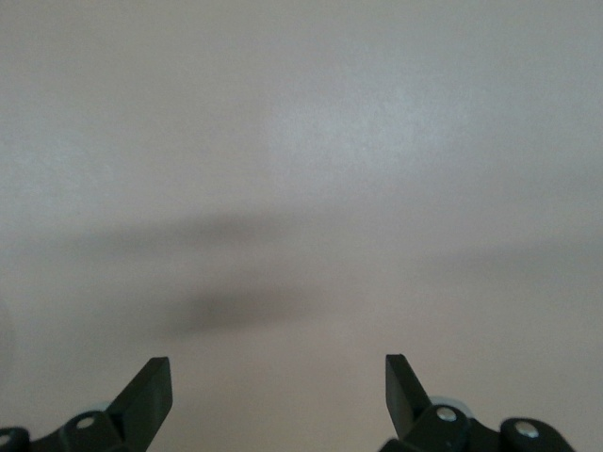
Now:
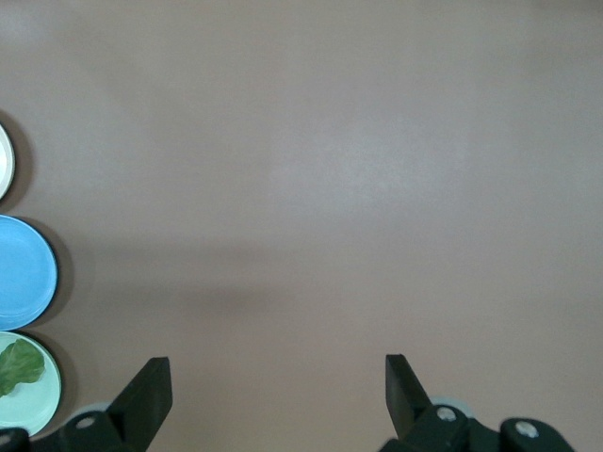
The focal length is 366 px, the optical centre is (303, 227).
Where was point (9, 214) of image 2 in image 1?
out of view
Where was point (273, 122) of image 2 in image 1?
[255, 30]
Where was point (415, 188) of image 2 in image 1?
[512, 108]
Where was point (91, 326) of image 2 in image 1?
[24, 413]
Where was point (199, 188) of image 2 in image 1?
[149, 167]
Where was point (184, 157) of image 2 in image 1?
[113, 118]
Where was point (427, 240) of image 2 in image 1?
[541, 192]
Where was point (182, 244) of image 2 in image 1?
[140, 263]
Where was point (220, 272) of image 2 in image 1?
[211, 298]
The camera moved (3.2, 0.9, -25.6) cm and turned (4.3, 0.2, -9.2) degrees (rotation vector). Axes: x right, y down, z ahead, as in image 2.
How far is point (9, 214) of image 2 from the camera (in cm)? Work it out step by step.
Same point in image 1: out of view, so can't triangulate
Estimated depth ≈ 63.1 cm
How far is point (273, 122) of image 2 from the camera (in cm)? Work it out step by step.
Same point in image 1: (255, 30)
Lens distortion: small
Corrected for the turn = (255, 30) rotated by (-4.3, -0.2, 9.2) degrees = (284, 59)
Parallax in y = 59 − 122 = -63 px
Pixels from centre = 59 − 227 = -168 px
Depth = (focal length × move down − pixels from centre × move ahead) / parallax = (366 × 0.9 − (-168) × (-25.6)) / (-63) = (329.4 − 4300.8) / (-63) = -3971.4 / (-63) = 63.0 cm
